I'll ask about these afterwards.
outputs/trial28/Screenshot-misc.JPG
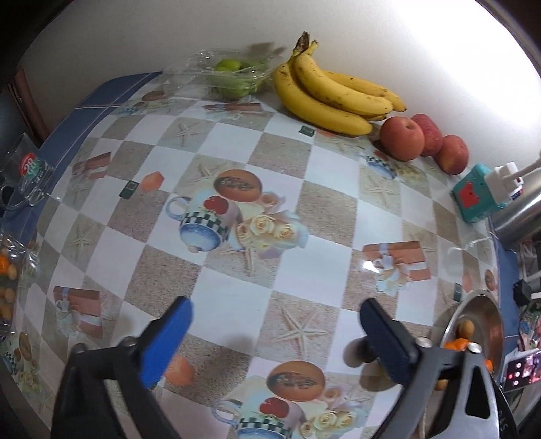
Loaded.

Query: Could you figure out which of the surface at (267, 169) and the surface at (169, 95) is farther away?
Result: surface at (169, 95)
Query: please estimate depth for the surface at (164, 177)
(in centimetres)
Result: 21.0
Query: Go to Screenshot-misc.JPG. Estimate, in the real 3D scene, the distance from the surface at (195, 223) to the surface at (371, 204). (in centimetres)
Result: 19.5
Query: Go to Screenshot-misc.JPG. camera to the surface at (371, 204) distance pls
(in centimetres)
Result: 22.4
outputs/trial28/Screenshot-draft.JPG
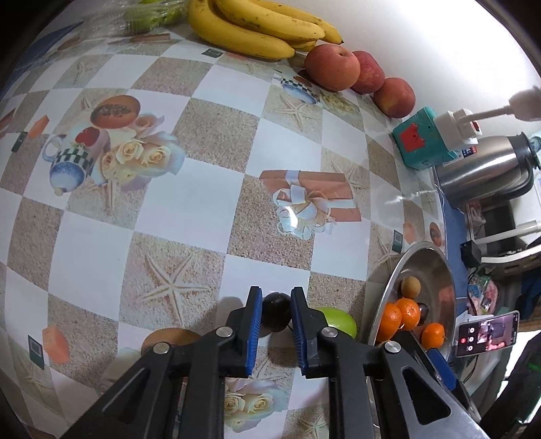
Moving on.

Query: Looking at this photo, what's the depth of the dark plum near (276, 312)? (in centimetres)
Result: 12.1
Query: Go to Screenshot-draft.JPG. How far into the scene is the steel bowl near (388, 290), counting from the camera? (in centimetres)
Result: 14.9
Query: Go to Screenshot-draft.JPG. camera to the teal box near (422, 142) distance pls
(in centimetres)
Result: 22.1
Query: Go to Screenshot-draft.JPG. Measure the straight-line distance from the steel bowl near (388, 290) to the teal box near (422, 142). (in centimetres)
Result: 23.0
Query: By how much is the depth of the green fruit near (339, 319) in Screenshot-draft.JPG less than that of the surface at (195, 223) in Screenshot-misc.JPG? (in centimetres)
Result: 6.4
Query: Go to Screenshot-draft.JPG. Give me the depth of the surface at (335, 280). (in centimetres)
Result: 16.9
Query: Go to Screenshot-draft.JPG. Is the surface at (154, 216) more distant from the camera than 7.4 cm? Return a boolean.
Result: True
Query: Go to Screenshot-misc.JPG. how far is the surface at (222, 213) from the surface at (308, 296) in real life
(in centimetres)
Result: 11.4
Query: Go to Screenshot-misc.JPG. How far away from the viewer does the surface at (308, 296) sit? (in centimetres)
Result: 18.0
